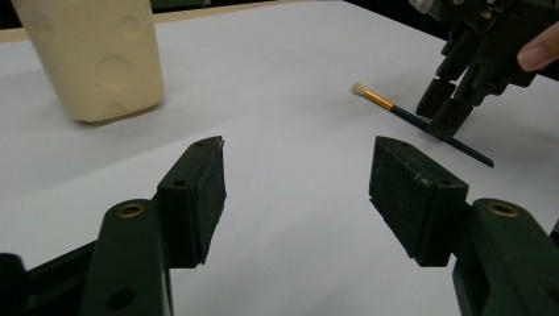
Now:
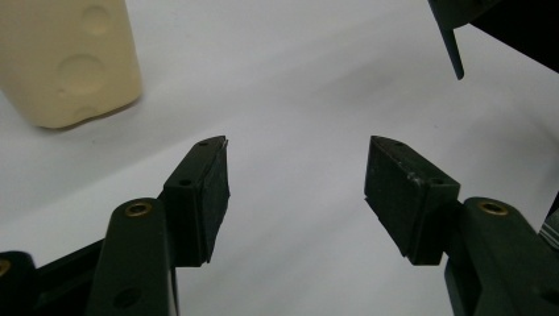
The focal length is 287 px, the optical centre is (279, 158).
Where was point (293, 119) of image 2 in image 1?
[297, 120]
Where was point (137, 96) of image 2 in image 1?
[159, 100]
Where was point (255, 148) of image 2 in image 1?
[260, 141]
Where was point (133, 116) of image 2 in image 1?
[155, 116]
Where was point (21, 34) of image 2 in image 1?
[74, 34]
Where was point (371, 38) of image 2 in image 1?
[372, 62]
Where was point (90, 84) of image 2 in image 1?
[121, 83]
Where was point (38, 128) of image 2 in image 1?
[76, 124]
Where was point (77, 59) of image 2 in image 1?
[112, 59]
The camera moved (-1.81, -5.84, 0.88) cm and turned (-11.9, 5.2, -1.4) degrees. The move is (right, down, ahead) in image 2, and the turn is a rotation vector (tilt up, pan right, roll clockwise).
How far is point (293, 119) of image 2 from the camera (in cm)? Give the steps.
In image 1: (297, 120)
Lens distortion: small
Corrected for the turn = (297, 120) rotated by (11.9, -5.2, 1.4) degrees = (273, 57)
Disparity in y = 57 − 119 = -62 px
Pixels from centre = 57 − 158 = -101 px
Depth = (focal length × move down − pixels from centre × move ahead) ÷ disparity = (287 × (-5.84) − (-101) × 0.88) ÷ (-62) = (-1676.08 − (-88.88)) ÷ (-62) = -1587.2 ÷ (-62) = 25.6 cm
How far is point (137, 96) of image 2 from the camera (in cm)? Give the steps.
In image 1: (159, 100)
Lens distortion: small
Corrected for the turn = (159, 100) rotated by (11.9, -5.2, 1.4) degrees = (120, 26)
Disparity in y = 26 − 96 = -70 px
Pixels from centre = 26 − 158 = -132 px
Depth = (focal length × move down − pixels from centre × move ahead) ÷ disparity = (287 × (-5.84) − (-132) × 0.88) ÷ (-70) = (-1676.08 − (-116.16)) ÷ (-70) = -1559.92 ÷ (-70) = 22.3 cm
